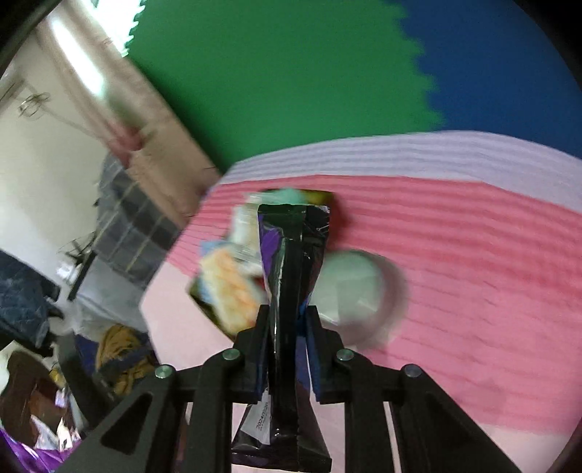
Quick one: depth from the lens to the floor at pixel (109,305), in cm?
Roughly 80.7 cm.

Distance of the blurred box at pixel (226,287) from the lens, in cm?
Looks like 30.7 cm.

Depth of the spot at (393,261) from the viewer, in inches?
Roughly 10.1 in from the viewpoint.

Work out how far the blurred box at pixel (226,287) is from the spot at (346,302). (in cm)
Estimated: 17.1 cm.

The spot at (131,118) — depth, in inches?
About 20.3 in.

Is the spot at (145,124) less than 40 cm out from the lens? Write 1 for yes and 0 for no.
0

